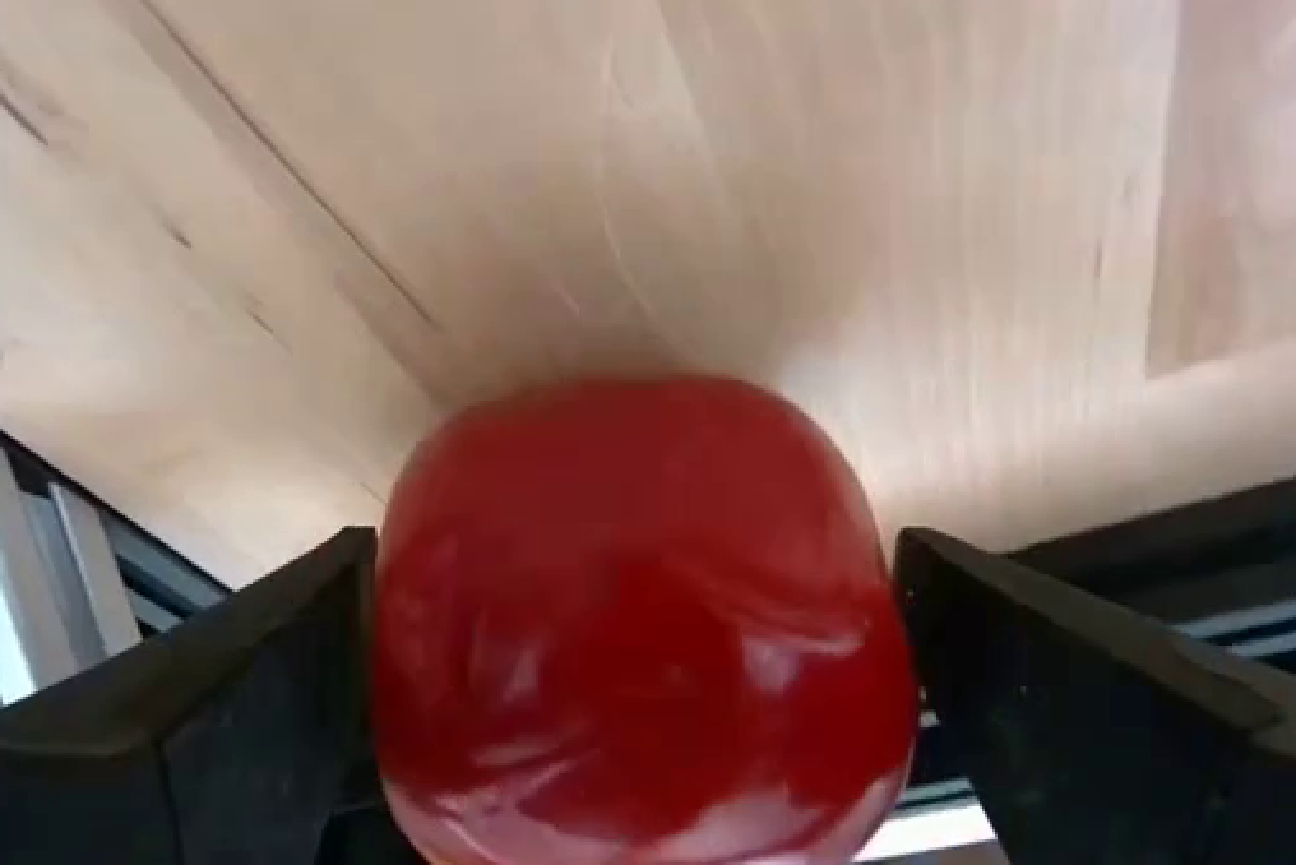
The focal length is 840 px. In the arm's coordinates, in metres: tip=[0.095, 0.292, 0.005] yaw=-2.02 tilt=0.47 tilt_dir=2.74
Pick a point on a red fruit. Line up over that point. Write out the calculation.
Red fruit: pixel (631, 626)
Spot straight below the gripper: (654, 556)
Error right in the picture ≈ -0.005 m
Error up in the picture ≈ 0.018 m (measured parallel to the ground, though from here the point appears below the landing spot)
Picture right, in the arm's axes = (cos(yaw), sin(yaw)) = (cos(-2.02), sin(-2.02)) = (-0.434, -0.901)
Picture up, in the arm's axes = (-sin(yaw), cos(yaw)) = (0.901, -0.434)
Move = error right × picture right + error up × picture up = -0.005 × (-0.434, -0.901) + 0.018 × (0.901, -0.434) = (0.018, -0.003) m
Goal = tip + move = (0.095, 0.292) + (0.018, -0.003) = (0.113, 0.289) m
Distance to move = √(0.018² + (-0.003)²) = 0.018 m
Lined up to begin with (within 0.02 m)? 0.018 < 0.02, so yes
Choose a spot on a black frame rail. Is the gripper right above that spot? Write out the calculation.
Black frame rail: pixel (1205, 544)
Spot straight below the gripper: (654, 556)
Error right in the picture ≈ 0.094 m
Error up in the picture ≈ -0.021 m
Picture right, in the arm's axes = (cos(yaw), sin(yaw)) = (cos(-2.02), sin(-2.02)) = (-0.434, -0.901)
Picture up, in the arm's axes = (-sin(yaw), cos(yaw)) = (0.901, -0.434)
Move = error right × picture right + error up × picture up = 0.094 × (-0.434, -0.901) + (-0.021) × (0.901, -0.434) = (-0.060, -0.076) m
Goal = tip + move = (0.095, 0.292) + (-0.060, -0.076) = (0.035, 0.216) m
Distance to move = √((-0.060)² + (-0.076)²) = 0.097 m
Lined up (within 0.02 m)? 0.097 ≥ 0.02, so no
